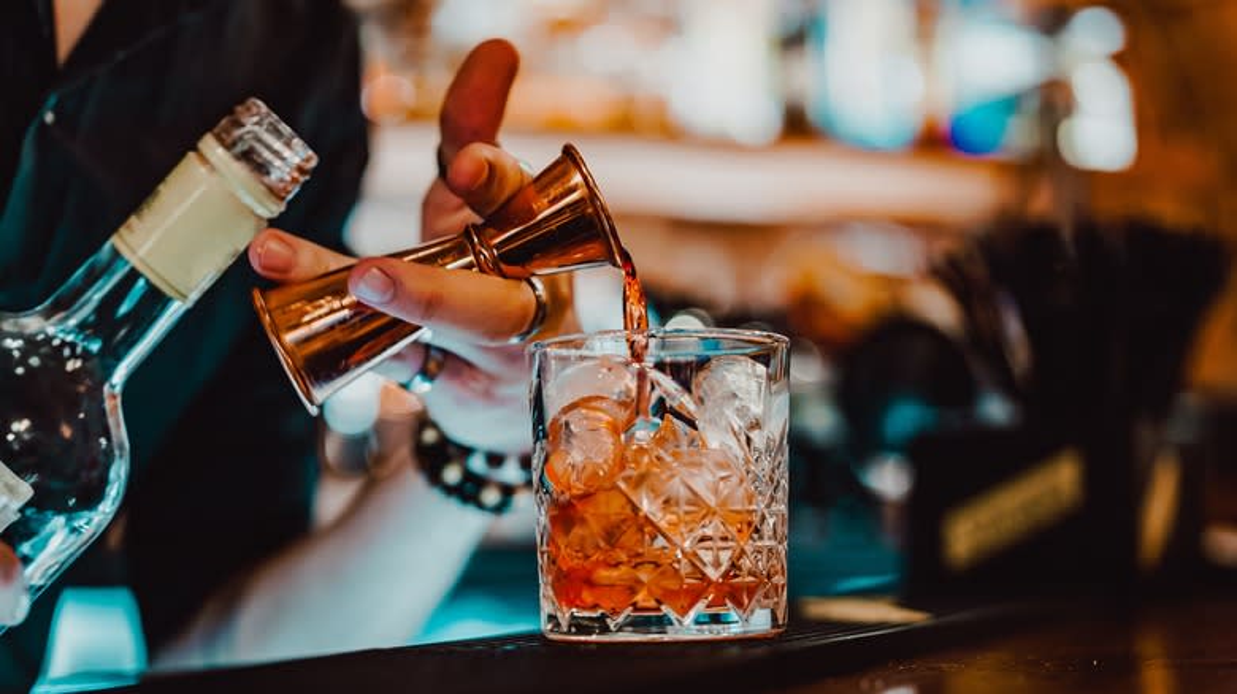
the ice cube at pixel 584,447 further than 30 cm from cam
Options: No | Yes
Yes

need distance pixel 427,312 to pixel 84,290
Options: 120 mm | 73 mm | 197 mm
120 mm

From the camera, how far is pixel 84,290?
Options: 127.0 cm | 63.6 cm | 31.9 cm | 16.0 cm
63.6 cm

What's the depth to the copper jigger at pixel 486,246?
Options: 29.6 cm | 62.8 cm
62.8 cm

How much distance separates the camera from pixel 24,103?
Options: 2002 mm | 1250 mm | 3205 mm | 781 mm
781 mm

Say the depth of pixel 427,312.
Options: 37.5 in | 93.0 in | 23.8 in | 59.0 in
23.8 in

